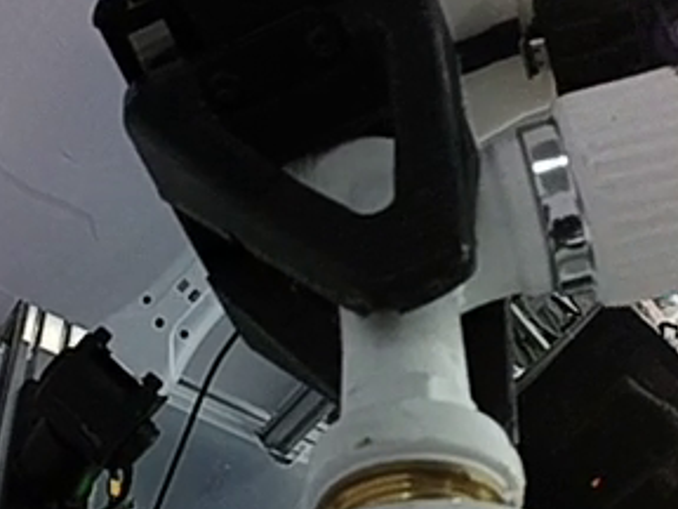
**Question:** In the actual world, the point at (x=257, y=142) is how far from the point at (x=417, y=102)? No need to be exact. Tell me briefly.
**Answer:** Best guess: 4 cm.

**Question:** distance from camera to the point at (x=257, y=142)? No need to be exact. Tell me briefly.
**Answer:** 15 cm from the camera.

**Question:** Is the distance from the camera to the point at (x=408, y=378) smaller than the distance from the camera to the point at (x=111, y=331)? Return a boolean.
**Answer:** true

**Question:** For the log: distance between the point at (x=533, y=31) and the point at (x=408, y=378)? No need to be exact. Tell me briefly.
**Answer:** 11 cm or so.

**Question:** Could you estimate how far the point at (x=170, y=444) is from the camera? No need to be exact. Tell me briefly.
**Answer:** Estimated at 73 cm.

**Question:** Can you estimate how far the point at (x=170, y=444) is from the point at (x=111, y=331)? No need to be exact. Tell me briefly.
**Answer:** It comes to 25 cm.

**Question:** How much farther from the camera is the point at (x=533, y=31) than the point at (x=573, y=255)? No need to be exact. Tell me briefly.
**Answer:** The point at (x=533, y=31) is farther by 6 cm.

